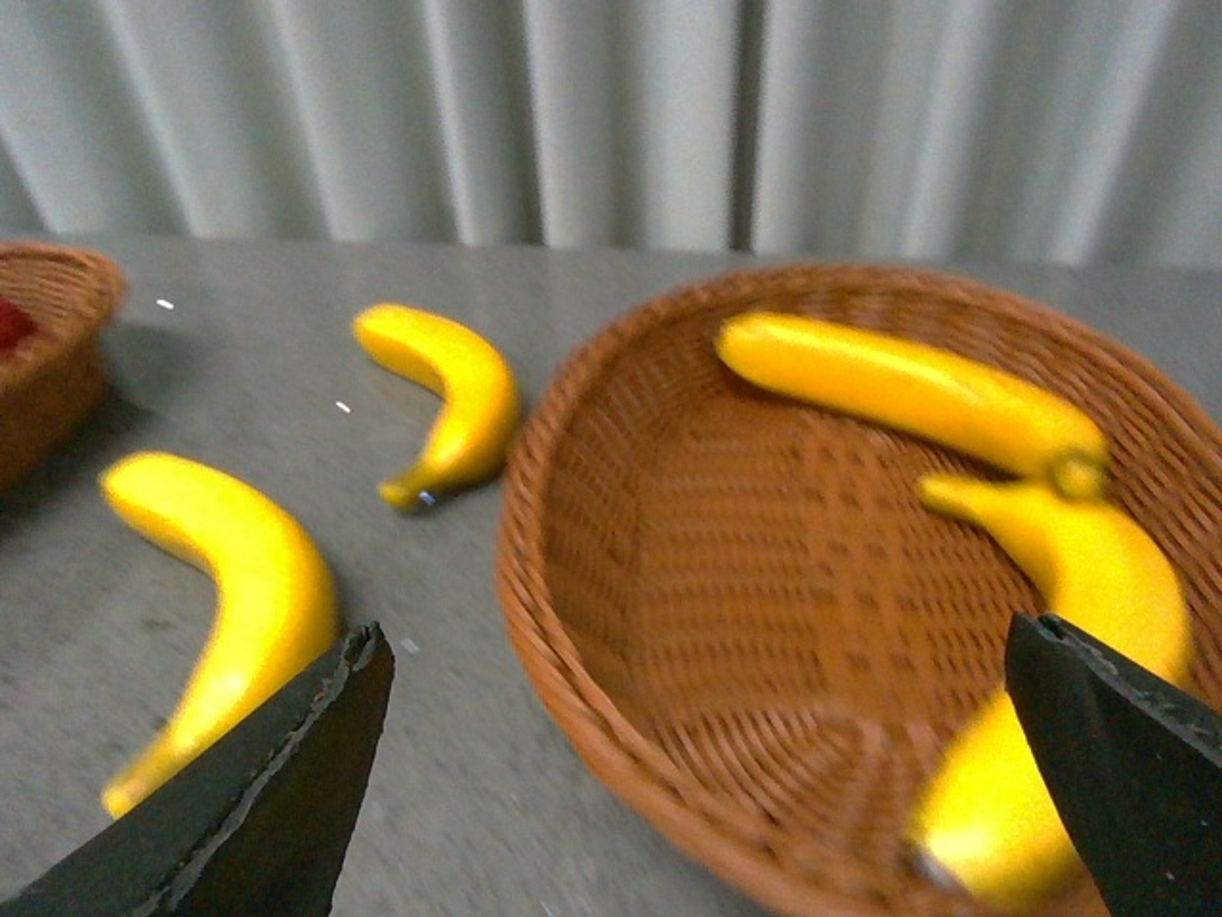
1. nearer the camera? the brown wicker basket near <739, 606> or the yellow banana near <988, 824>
yellow banana
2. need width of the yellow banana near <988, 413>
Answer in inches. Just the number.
1.6
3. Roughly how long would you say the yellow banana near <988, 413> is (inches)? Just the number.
7.1
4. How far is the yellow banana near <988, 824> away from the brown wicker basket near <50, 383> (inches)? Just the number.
17.8
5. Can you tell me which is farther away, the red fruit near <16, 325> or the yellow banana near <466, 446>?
red fruit
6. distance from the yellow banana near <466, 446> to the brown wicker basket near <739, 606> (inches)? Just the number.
5.9
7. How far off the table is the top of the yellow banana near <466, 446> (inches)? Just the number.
1.5
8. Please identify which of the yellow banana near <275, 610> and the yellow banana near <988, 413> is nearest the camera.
yellow banana near <275, 610>
